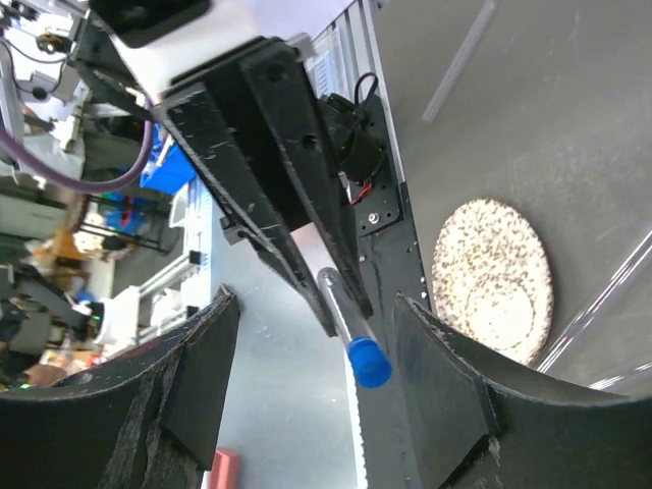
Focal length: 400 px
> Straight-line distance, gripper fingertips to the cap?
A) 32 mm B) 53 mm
A)
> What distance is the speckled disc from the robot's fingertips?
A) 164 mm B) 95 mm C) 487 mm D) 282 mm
D)
